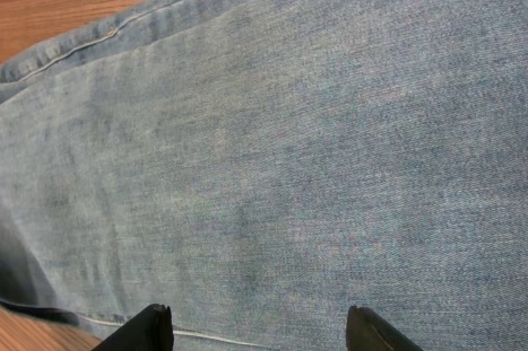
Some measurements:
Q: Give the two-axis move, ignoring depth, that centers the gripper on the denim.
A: right: 0.0 in, up: 0.1 in
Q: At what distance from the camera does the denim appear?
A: 7.9 in
